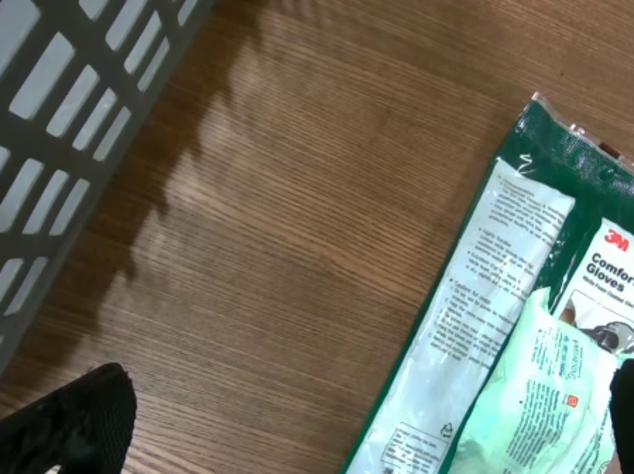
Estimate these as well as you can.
If the gripper were lined up over the grid at (x=54, y=47) but meant to reach the packet at (x=575, y=230), which way should it shift in the image, right or left? Return JSON. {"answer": "right"}
Would the packet at (x=575, y=230) have to shift right in the image to move horizontally toward the grid at (x=54, y=47)? Return JSON. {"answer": "no"}
If you rotated this photo by 180 degrees, would the packet at (x=575, y=230) be the lower of the two, compared with the grid at (x=54, y=47)? Return JSON. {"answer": "no"}
